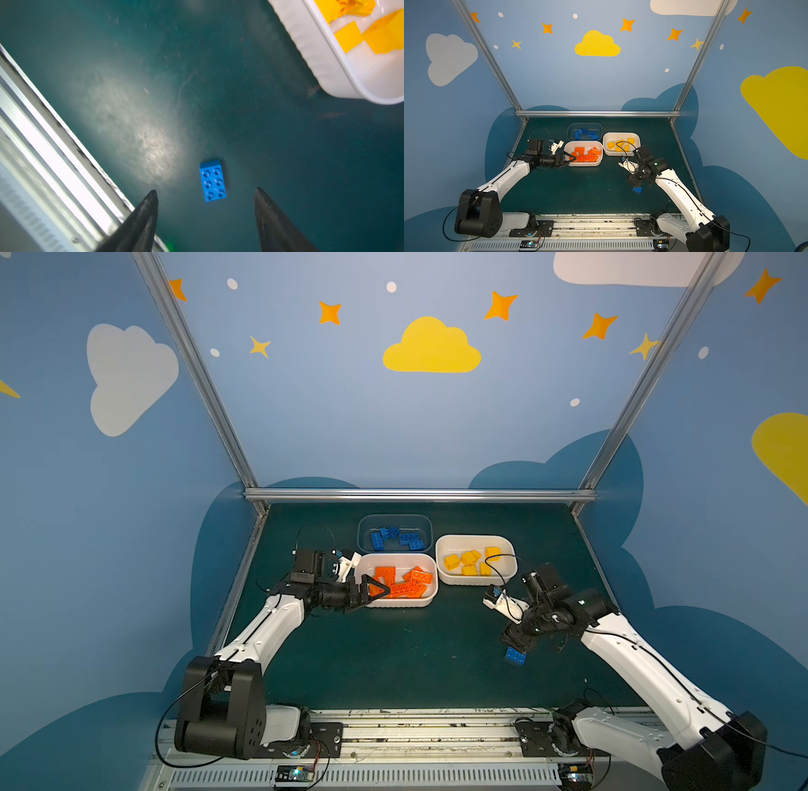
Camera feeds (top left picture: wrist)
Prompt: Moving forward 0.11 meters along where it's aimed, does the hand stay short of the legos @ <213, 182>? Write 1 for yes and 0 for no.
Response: 0

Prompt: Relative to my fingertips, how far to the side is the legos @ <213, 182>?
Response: right 0.018 meters

